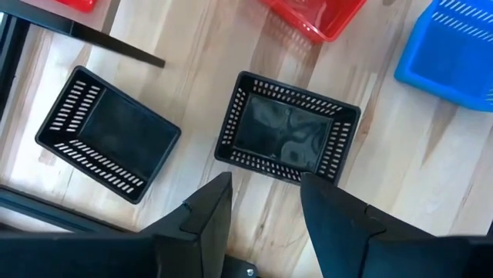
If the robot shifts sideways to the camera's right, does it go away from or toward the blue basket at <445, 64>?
toward
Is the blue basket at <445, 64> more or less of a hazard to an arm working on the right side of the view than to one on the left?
more
